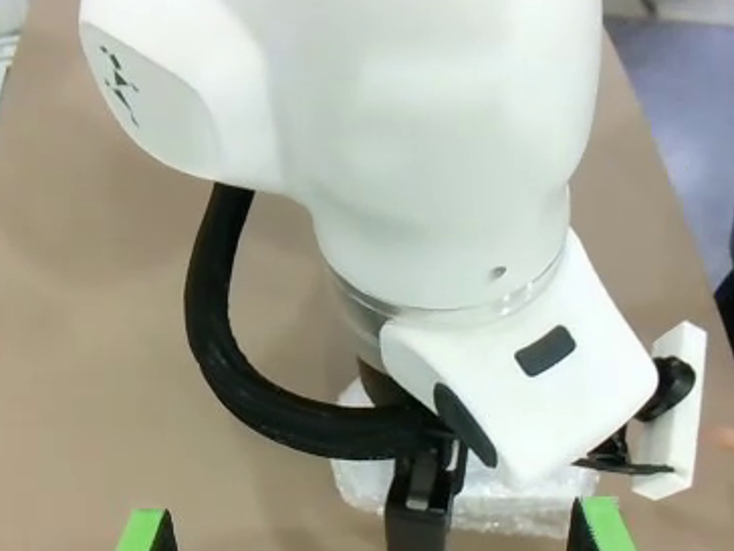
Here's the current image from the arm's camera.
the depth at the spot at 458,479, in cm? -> 32.6 centimeters.
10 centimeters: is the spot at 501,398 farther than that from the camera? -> Yes.
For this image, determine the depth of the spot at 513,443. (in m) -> 0.221 meters.
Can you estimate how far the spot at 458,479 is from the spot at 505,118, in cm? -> 20.3 centimeters.
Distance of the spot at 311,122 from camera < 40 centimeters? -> Yes.
